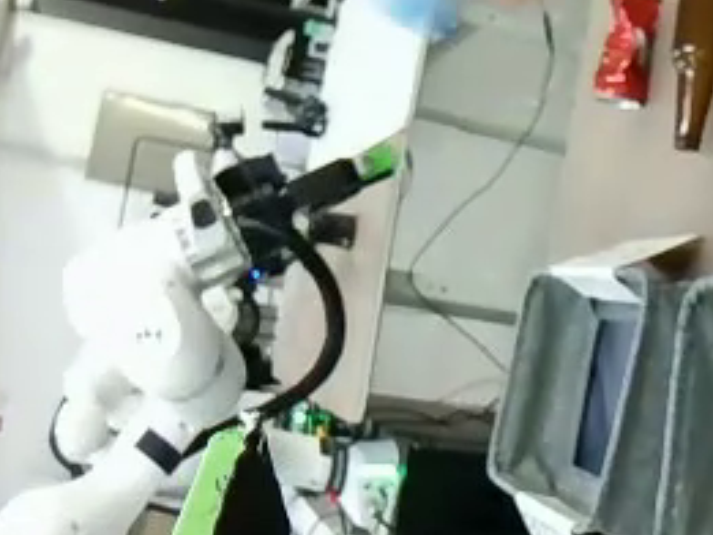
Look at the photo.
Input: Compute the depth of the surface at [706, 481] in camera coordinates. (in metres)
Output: 0.680 m from the camera.
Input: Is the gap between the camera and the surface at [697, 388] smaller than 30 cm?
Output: no
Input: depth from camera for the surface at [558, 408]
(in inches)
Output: It's roughly 37.1 in from the lens.
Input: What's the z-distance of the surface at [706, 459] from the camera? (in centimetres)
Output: Around 67.9 cm.
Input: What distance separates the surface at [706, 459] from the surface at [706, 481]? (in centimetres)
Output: 1.7 cm or so.
